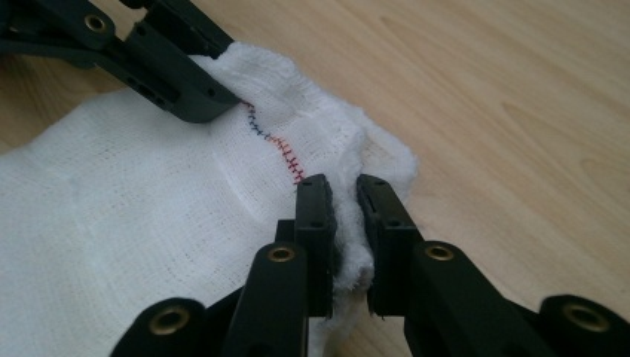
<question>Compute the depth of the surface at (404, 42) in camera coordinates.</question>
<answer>0.162 m.</answer>
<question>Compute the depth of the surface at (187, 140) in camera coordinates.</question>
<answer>0.116 m.</answer>
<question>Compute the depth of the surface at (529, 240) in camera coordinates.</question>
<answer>0.119 m.</answer>
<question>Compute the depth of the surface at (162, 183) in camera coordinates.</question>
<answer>0.104 m.</answer>
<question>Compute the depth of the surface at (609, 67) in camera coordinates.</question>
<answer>0.159 m.</answer>
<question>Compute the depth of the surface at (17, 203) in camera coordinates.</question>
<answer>0.099 m.</answer>
